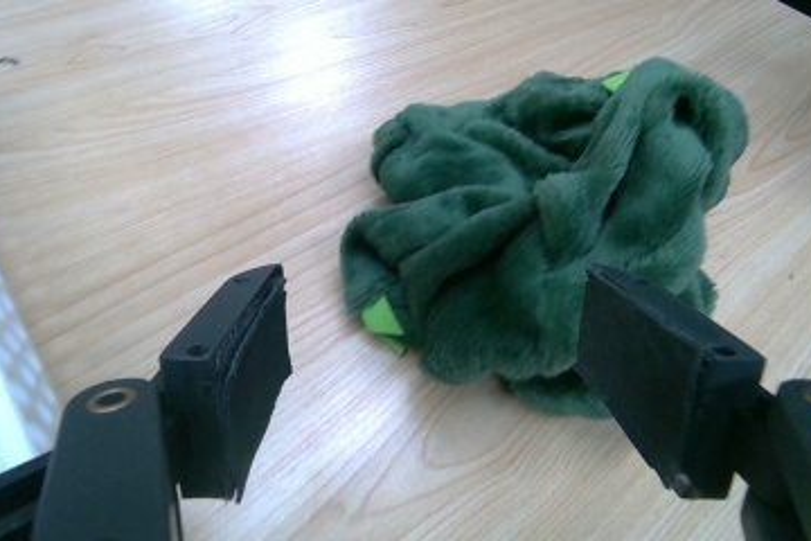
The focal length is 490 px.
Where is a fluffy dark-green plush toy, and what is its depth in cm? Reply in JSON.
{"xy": [557, 176], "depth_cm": 14.8}
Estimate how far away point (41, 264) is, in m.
0.201
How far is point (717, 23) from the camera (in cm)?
37.9
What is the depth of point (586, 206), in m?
0.143
